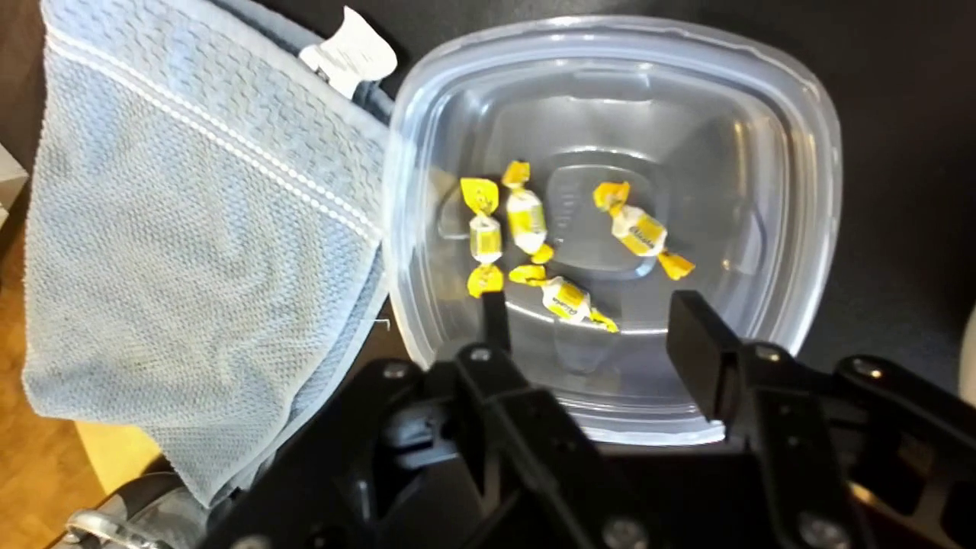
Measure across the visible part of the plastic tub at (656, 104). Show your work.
Real size ≈ 17.4 cm
Edge pixels: (384, 194), (830, 258)
Size in pixels = √((830 - 384)² + (258 - 194)²) = 451 px
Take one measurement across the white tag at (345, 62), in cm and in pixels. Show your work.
Real size ≈ 3.1 cm
Edge pixels: (328, 80), (376, 32)
Size in pixels = √((376 - 328)² + (80 - 32)²) = 68 px
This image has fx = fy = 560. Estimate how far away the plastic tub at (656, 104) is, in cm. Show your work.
Distance from the camera = focal length · real size / size in pixels = 560 · 17.4 / 451 = 21.6 cm
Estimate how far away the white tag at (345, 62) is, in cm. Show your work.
Distance from the camera = focal length · real size / size in pixels = 560 · 3.1 / 68 = 25.5 cm
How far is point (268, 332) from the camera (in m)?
0.343
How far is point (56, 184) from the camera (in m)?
0.334
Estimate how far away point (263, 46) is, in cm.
26.4
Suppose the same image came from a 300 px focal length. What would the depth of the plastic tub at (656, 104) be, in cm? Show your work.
Distance from the camera = focal length · real size / size in pixels = 300 · 17.4 / 451 = 11.6 cm
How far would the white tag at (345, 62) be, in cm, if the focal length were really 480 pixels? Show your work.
Distance from the camera = focal length · real size / size in pixels = 480 · 3.1 / 68 = 21.9 cm
